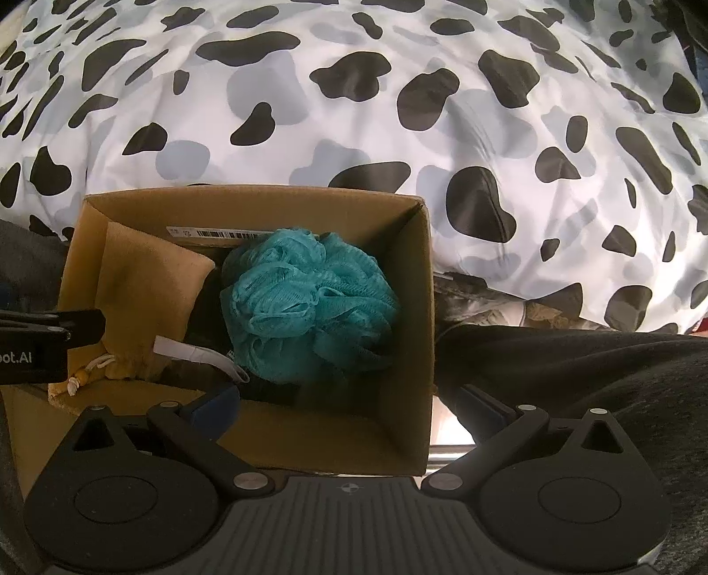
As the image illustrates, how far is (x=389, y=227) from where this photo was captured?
0.228 m

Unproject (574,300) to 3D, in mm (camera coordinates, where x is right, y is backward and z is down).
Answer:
(244, -301, -9)

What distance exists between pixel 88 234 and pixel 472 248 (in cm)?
32.4

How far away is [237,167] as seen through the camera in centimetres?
23.8

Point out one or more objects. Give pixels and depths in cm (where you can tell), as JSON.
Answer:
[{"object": "teal mesh pouf", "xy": [304, 305]}, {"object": "cow-print bedding", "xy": [354, 109], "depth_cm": 23.2}]

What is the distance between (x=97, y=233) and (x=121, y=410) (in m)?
0.145

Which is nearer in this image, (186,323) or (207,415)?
(207,415)

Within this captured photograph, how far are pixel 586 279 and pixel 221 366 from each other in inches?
14.61

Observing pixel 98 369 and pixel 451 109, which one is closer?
pixel 98 369

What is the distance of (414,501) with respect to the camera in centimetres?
5.1

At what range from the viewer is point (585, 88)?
23.7 cm

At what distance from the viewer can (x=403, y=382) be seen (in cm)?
20.5

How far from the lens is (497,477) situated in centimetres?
5.5

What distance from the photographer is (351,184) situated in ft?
0.809

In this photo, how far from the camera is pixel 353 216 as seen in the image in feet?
0.716

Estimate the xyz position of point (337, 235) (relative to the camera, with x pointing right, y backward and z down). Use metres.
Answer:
(-0.008, -0.235, -0.052)

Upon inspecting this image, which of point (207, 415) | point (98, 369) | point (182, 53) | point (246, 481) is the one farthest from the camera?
point (182, 53)

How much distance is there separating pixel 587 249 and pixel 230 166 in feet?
1.087
